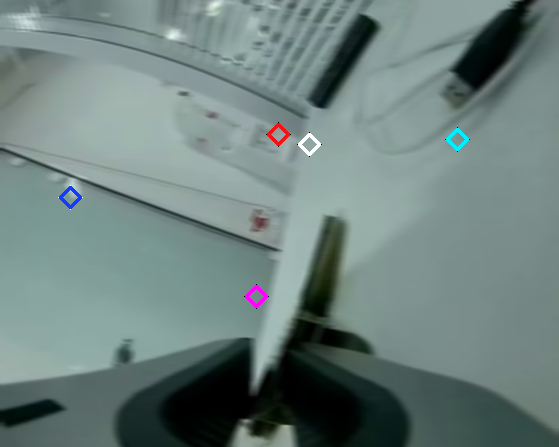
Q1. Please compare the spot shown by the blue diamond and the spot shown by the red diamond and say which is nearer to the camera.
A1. the spot shown by the blue diamond

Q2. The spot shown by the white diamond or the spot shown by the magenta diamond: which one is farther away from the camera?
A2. the spot shown by the magenta diamond

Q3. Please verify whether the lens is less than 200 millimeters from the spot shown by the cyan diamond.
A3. yes

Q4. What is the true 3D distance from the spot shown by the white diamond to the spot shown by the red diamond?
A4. approximately 1570 millimeters

